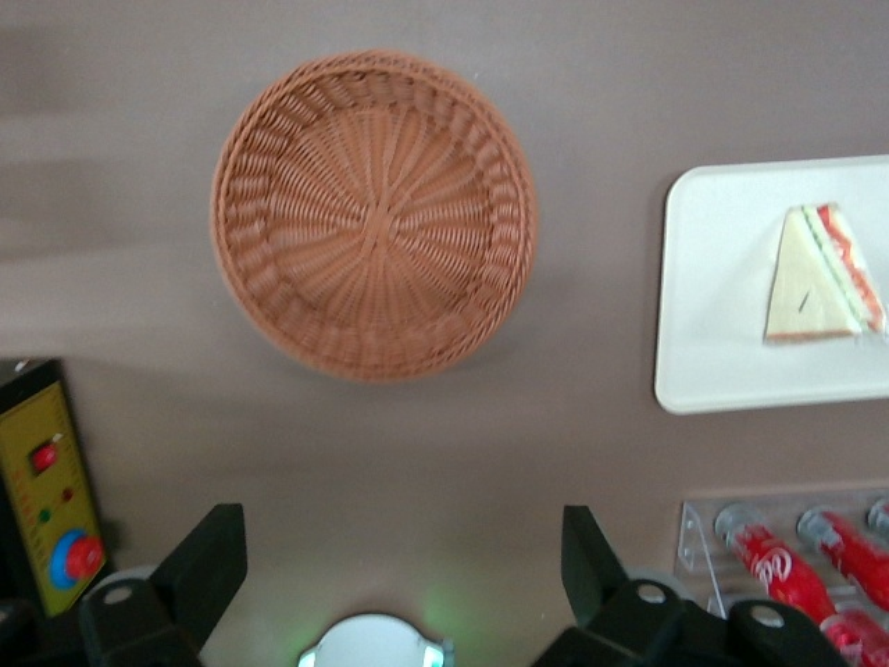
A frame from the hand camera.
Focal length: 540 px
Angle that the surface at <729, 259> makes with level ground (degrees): 1
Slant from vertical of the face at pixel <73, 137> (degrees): 90
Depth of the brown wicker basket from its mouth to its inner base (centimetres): 5
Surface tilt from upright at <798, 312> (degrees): 2
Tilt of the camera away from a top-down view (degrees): 17
